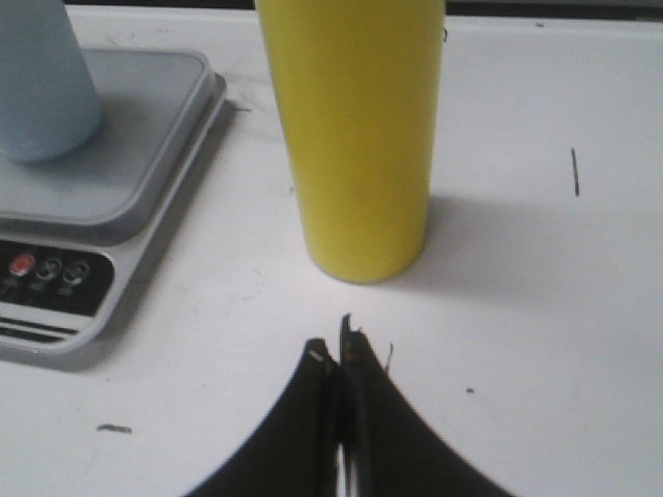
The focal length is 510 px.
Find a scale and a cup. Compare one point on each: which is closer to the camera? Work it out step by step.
Scale: pixel (81, 212), depth ~ 24.3 cm
Cup: pixel (355, 62), depth ~ 16.0 cm
Compare the depths: 16.0 < 24.3
Answer: cup
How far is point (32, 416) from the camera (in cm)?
21.7
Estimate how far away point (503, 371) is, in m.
0.21
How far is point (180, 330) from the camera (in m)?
0.24
